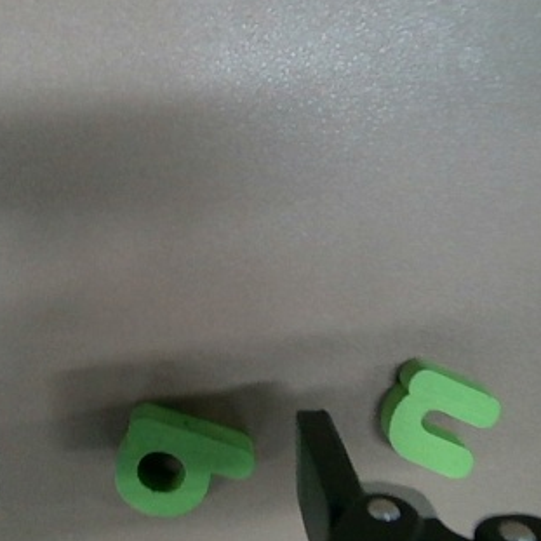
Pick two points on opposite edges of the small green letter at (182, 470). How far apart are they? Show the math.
True size ≈ 2.4 cm
Opposite edges: (169, 515), (198, 420)
Size in pixels = √((198 - 169)² + (515 - 420)²) = 99 px
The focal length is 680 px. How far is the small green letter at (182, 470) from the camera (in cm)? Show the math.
Distance from the camera = focal length × true size / size in pixels = 680 × 2.4 / 99 = 16.5 cm
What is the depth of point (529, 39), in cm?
16.1
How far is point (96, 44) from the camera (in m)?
0.160
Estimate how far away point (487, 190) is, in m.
0.164
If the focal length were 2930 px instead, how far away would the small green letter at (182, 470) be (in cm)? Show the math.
Distance from the camera = focal length × true size / size in pixels = 2930 × 2.4 / 99 = 71.0 cm
